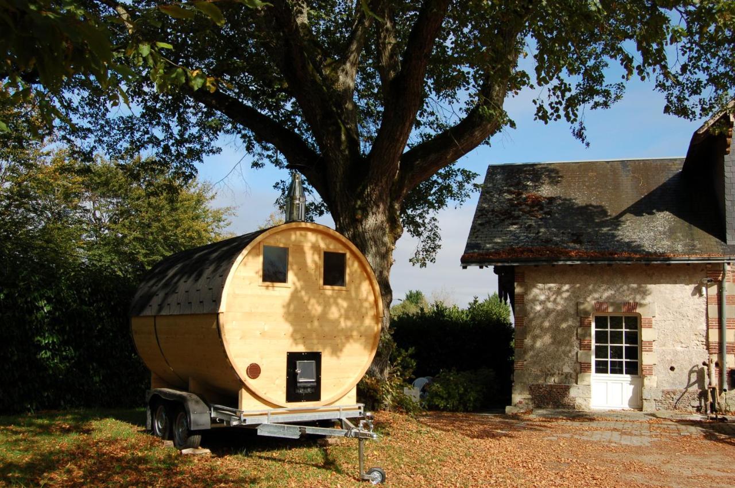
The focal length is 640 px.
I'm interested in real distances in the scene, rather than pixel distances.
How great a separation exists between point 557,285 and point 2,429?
11712mm

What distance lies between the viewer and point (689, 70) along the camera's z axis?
13758 millimetres

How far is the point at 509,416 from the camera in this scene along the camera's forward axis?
14234 millimetres

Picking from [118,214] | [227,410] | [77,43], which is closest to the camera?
[77,43]

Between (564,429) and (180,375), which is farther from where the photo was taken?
(564,429)

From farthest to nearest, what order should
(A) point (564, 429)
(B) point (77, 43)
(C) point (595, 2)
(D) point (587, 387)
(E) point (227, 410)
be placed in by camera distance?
(D) point (587, 387), (A) point (564, 429), (C) point (595, 2), (E) point (227, 410), (B) point (77, 43)

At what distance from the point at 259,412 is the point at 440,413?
23.7ft

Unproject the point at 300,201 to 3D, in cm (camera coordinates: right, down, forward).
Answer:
(-96, -61, 923)

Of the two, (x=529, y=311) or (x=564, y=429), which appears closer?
(x=564, y=429)

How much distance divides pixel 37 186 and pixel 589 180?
1922 centimetres

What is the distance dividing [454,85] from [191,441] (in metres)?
8.85

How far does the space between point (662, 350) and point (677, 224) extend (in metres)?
3.12

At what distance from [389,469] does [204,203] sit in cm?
2758

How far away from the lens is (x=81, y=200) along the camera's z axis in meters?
28.0

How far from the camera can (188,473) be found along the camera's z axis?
288 inches

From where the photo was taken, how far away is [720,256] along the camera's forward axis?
46.5ft

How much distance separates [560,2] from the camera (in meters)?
10.0

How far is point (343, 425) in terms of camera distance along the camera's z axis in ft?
27.1

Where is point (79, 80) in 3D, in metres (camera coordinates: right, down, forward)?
(-4.44, -2.52, 9.90)

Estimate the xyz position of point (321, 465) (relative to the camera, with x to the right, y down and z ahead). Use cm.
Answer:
(-57, 276, 798)

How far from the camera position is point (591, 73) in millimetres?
13906

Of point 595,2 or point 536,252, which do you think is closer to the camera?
point 595,2

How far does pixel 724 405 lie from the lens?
14.2m
